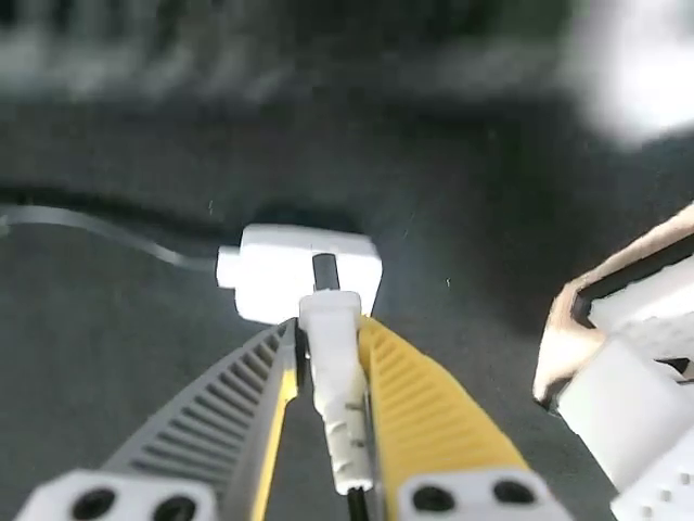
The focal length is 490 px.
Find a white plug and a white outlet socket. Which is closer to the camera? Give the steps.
White plug: at (334, 380), depth ≈ 11.8 cm
White outlet socket: at (266, 272), depth ≈ 17.6 cm
Depths: 11.8 < 17.6
Closer to the camera: white plug
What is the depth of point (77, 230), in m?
0.181
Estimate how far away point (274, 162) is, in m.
0.176
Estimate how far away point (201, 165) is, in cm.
17.4
